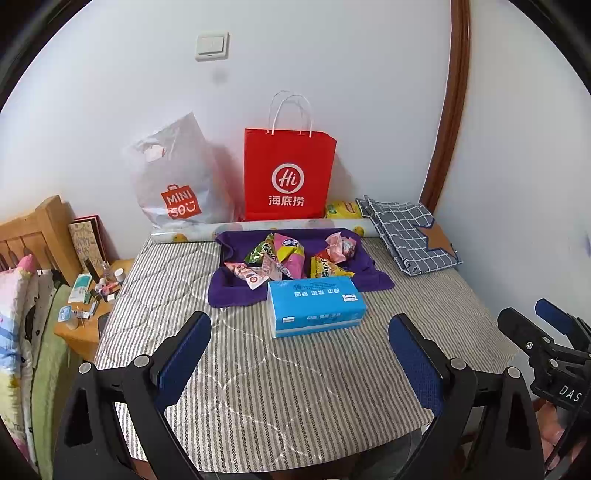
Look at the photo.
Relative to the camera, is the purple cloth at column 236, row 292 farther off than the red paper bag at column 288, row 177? no
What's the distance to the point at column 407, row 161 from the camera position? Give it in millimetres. about 716 millimetres
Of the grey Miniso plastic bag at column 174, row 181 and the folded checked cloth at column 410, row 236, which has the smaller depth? the grey Miniso plastic bag
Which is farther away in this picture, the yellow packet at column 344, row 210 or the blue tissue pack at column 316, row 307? the yellow packet
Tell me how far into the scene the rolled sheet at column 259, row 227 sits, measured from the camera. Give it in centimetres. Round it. about 58 centimetres
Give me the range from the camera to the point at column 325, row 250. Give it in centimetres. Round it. about 52 centimetres
